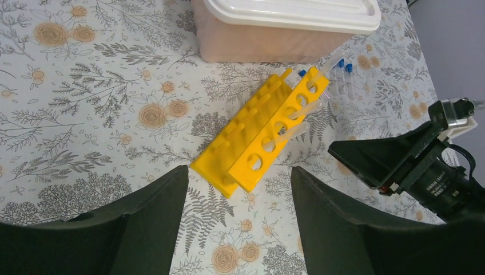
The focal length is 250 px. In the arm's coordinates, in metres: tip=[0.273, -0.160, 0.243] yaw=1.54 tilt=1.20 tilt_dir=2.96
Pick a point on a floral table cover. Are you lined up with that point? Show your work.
Floral table cover: pixel (116, 102)
Going straight down, the gripper lands at: (184, 198)
Offset right in the picture: about -0.108 m
Offset up in the picture: about 0.133 m
Picture right, in the arm's axes = (cos(yaw), sin(yaw)) = (cos(1.54), sin(1.54)) = (0.031, 1.000)
Picture up, in the arm's axes = (-sin(yaw), cos(yaw)) = (-1.000, 0.031)
Move = offset right * picture right + offset up * picture up = -0.108 * (0.031, 1.000) + 0.133 * (-1.000, 0.031) = (-0.136, -0.104) m
Goal = tip + move = (0.273, -0.160) + (-0.136, -0.104) = (0.137, -0.264) m
Distance to move = sqrt((-0.136)^2 + (-0.104)^2) = 0.171 m
Lined up (within 0.02 m)? 0.171 >= 0.02, so no
